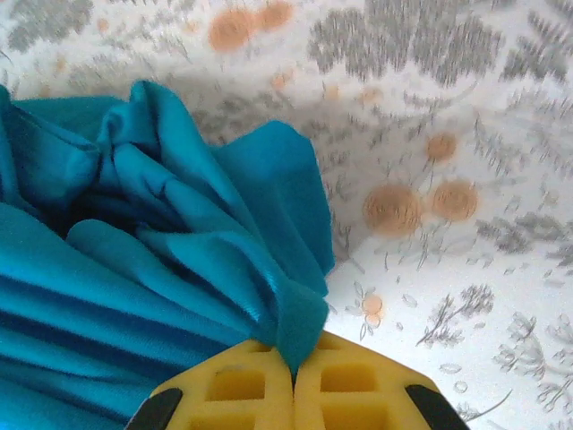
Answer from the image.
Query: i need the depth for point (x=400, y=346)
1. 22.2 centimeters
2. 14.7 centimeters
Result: 1
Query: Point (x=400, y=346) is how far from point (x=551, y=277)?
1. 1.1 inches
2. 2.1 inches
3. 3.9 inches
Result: 3
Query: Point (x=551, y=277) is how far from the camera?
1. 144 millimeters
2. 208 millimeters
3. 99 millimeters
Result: 2
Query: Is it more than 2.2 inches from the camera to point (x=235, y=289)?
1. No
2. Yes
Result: 2
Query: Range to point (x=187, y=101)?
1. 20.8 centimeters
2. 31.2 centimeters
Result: 2
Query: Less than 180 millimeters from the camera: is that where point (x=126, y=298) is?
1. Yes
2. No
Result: 1
